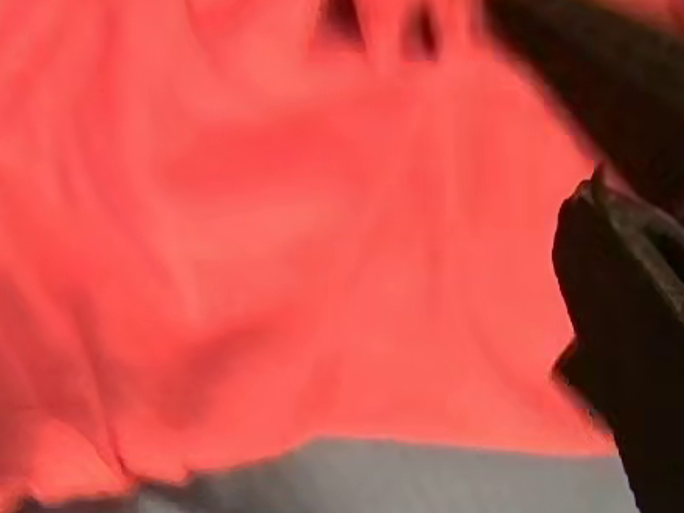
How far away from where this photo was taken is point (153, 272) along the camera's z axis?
0.218 metres

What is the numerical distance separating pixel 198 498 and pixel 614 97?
130 millimetres

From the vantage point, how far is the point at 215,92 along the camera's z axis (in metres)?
0.210

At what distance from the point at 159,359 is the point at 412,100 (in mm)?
85

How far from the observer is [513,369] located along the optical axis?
0.299 m

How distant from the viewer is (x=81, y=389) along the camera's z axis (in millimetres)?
208

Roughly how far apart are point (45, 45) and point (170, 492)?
0.368ft

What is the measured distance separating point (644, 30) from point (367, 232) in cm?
7.3

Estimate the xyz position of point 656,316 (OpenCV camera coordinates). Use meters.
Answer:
(0.029, 0.006, 0.109)

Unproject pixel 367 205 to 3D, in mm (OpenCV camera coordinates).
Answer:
(5, -12, 246)

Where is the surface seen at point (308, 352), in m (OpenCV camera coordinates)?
(-0.009, 0.023, 0.250)

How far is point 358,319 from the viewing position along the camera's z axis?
0.843 ft

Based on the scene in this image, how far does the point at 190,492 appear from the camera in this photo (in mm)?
247

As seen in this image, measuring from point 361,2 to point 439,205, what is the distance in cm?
5.7

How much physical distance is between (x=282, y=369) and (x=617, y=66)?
0.099 m

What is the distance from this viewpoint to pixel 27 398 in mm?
197

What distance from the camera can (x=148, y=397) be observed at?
22.5cm

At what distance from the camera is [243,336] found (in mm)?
238
